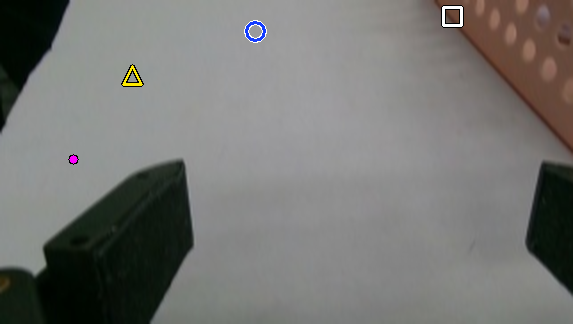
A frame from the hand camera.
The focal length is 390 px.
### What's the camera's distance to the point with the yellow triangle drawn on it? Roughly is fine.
The camera is 229 millimetres from the point with the yellow triangle drawn on it.

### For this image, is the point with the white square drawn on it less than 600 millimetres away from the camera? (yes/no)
yes

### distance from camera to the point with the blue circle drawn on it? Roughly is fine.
Approximately 259 millimetres.

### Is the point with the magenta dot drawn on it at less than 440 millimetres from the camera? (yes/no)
yes

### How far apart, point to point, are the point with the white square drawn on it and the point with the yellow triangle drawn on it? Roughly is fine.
Close to 208 millimetres.

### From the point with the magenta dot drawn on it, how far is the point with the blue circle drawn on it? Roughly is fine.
~136 millimetres

